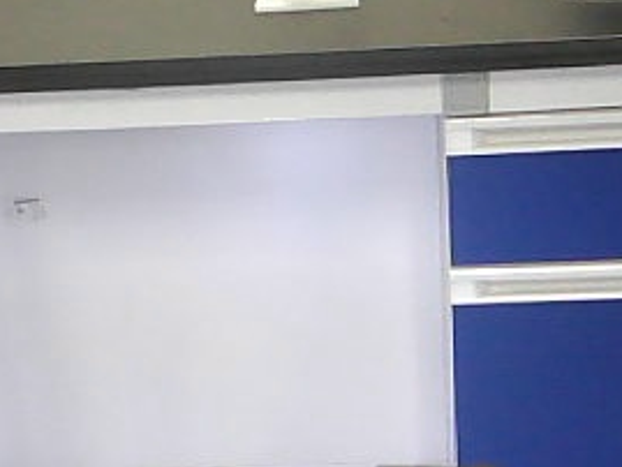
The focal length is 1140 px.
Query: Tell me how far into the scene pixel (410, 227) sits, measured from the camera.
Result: Roughly 1.39 m.
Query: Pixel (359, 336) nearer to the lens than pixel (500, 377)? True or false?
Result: false
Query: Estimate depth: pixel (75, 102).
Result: About 1.00 m.
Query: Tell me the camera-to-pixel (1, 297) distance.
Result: About 1.49 m.
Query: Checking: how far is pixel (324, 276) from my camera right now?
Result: It's 1.42 m away.
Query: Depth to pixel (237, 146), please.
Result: It's about 1.36 m away.
